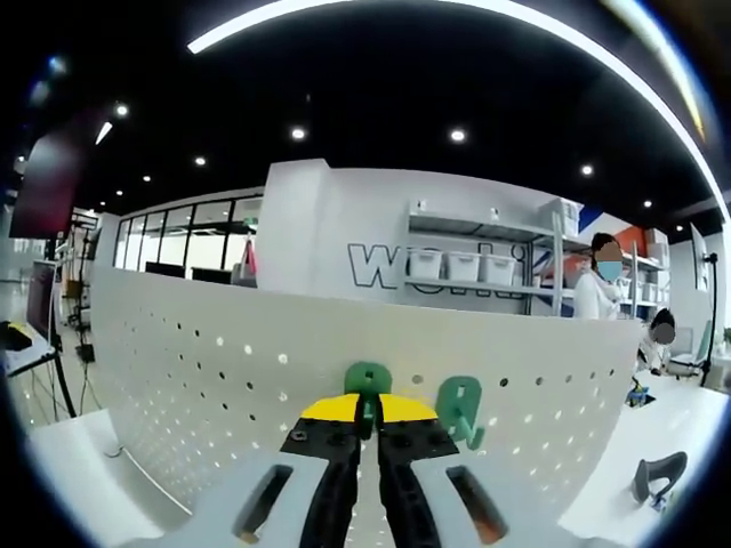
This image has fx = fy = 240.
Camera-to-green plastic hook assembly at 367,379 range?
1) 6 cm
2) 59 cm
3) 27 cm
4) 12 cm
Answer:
4
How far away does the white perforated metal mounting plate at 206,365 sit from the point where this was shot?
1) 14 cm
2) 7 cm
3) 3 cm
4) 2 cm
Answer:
1
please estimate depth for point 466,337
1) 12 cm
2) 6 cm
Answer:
1
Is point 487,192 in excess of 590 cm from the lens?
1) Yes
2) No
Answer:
2
